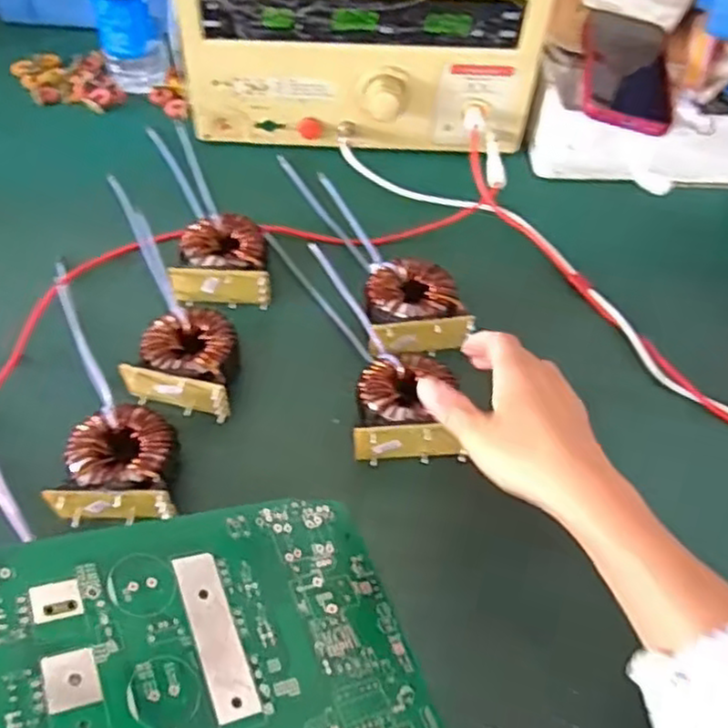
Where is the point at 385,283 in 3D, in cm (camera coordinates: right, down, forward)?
(1.6, -6.2, 55.5)

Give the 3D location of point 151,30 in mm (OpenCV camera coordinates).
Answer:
(-218, -340, 729)

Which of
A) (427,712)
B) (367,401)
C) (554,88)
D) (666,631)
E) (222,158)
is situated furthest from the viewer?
(222,158)

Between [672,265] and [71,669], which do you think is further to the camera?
[672,265]

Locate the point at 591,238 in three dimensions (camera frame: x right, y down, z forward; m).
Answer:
(0.218, -0.120, 0.697)

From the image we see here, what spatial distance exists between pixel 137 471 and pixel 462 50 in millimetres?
448

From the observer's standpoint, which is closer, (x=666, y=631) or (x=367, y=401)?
(x=666, y=631)

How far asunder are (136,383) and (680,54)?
22.32 inches

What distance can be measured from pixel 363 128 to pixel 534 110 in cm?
15.9

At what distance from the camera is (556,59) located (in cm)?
67.7

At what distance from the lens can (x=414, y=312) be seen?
54.0 centimetres

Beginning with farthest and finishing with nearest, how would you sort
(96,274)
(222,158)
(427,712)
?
1. (222,158)
2. (96,274)
3. (427,712)

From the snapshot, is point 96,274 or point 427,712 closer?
point 427,712

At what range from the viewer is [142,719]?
0.325m

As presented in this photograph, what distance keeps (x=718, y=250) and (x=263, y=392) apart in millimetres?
440

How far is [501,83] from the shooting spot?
0.646 m

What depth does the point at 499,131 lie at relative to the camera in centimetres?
67.8

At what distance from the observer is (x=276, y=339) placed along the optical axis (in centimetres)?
56.6

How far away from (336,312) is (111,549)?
28.0cm

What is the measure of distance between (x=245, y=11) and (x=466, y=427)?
422mm

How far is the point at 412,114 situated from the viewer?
66.2 cm

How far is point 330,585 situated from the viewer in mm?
416

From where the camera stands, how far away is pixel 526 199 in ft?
2.336
